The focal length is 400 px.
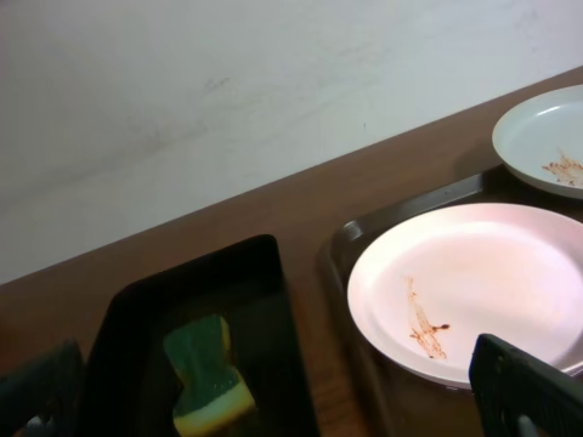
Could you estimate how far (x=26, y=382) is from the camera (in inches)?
2.82

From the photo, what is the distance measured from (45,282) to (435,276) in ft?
1.94

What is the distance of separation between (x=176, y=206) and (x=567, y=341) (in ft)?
1.79

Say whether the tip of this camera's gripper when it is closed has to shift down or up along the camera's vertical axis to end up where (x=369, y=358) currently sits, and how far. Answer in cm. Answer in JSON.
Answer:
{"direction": "down", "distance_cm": 6.9}

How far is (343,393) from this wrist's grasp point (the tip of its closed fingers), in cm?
20.4

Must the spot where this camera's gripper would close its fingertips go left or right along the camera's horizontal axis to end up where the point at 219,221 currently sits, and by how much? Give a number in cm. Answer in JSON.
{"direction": "left", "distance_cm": 10.3}

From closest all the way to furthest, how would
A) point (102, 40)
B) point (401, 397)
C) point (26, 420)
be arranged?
point (26, 420) < point (401, 397) < point (102, 40)

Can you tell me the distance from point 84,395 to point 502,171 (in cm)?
44.3

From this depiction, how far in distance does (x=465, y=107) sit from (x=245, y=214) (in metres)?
0.38

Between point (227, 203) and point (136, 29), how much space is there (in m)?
0.27

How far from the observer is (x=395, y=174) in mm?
513

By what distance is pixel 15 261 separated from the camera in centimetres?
66.4

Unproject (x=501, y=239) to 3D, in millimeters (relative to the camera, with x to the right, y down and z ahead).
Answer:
(182, 18, 345)

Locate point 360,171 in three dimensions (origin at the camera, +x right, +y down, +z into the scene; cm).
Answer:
(9.5, -6.5, 55.1)

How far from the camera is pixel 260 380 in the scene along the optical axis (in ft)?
1.01

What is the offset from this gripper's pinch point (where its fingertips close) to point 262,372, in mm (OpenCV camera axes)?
(-19, 89, 218)

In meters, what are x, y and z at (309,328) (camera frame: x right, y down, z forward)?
(0.015, 0.094, 0.338)

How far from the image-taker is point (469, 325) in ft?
0.93

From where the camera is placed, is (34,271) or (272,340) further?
(34,271)

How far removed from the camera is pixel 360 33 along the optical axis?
549mm

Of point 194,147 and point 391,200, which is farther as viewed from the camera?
point 194,147

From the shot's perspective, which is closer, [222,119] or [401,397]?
[401,397]

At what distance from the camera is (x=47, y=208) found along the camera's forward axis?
62.4 cm

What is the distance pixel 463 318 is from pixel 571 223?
0.395 ft

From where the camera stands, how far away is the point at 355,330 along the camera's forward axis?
317mm

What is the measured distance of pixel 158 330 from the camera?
40.5cm

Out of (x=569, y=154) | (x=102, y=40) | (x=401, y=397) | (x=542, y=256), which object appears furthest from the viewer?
(x=102, y=40)
